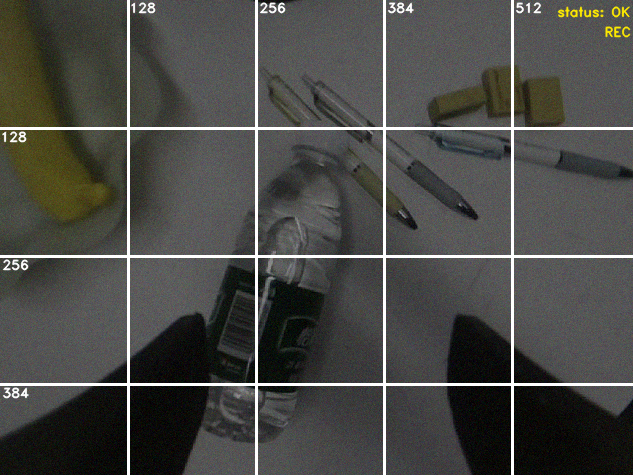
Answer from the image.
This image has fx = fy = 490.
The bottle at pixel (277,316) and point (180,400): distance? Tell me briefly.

The straight-line distance between the bottle at pixel (277,316) and point (180,400) is 5.9 in.

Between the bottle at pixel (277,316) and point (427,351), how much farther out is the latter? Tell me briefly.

Compared with the bottle at pixel (277,316), point (427,351) is farther from the lens by 2.2 in.

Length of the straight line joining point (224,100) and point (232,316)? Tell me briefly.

The real-world distance between point (224,100) and point (232,316) is approximately 5.9 in.

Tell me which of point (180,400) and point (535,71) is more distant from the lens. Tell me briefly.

Of point (180,400) and point (535,71), the one farther from the camera is point (535,71).

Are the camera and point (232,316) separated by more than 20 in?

nope

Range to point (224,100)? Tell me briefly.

The camera sees point (224,100) at a depth of 12.8 in.

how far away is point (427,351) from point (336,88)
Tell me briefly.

Point (336,88) and point (427,351) are 7.1 in apart.

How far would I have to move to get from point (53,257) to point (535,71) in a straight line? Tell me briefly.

Going straight from point (53,257) to point (535,71) covers 13.3 in.

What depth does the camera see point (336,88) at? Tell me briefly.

The estimated depth of point (336,88) from the camera is 12.9 in.

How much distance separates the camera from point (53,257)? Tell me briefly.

From the viewpoint of this photo, point (53,257) is 12.1 in away.

